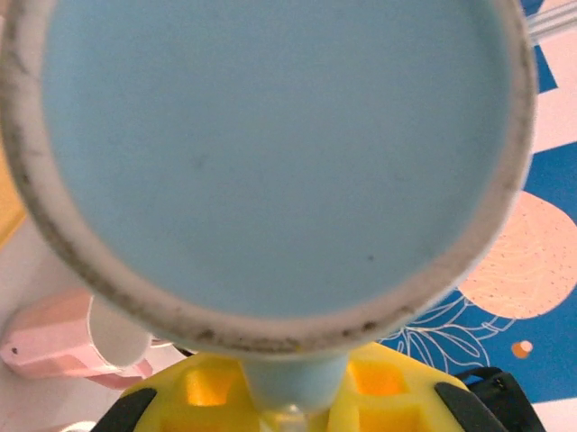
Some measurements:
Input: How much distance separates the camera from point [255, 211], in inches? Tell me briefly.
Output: Point [255, 211] sits 1.8 in from the camera.
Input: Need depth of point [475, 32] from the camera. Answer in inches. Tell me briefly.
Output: In camera coordinates, point [475, 32] has a depth of 2.0 in.
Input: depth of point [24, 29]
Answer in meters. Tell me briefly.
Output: Point [24, 29] has a depth from the camera of 0.047 m.
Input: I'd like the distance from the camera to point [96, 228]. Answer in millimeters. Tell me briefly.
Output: The camera is separated from point [96, 228] by 46 mm.
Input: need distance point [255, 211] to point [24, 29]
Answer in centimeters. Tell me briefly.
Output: The real-world distance between point [255, 211] and point [24, 29] is approximately 4.0 cm.
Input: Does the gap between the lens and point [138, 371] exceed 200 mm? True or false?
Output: True.
